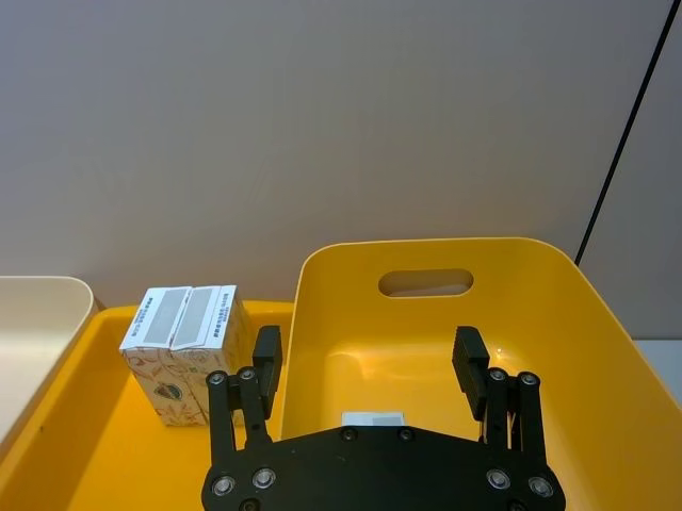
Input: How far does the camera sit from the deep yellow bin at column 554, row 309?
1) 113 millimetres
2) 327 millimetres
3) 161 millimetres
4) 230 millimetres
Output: 2
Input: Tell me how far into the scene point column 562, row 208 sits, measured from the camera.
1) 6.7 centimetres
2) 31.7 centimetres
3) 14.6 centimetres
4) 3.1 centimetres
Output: 2
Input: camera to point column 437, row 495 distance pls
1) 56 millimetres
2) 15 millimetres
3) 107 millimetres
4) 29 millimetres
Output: 3
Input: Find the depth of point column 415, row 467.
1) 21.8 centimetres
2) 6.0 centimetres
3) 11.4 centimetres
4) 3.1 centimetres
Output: 3
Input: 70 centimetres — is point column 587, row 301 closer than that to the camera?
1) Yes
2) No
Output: 1
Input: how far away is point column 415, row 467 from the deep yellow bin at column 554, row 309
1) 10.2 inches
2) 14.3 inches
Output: 1
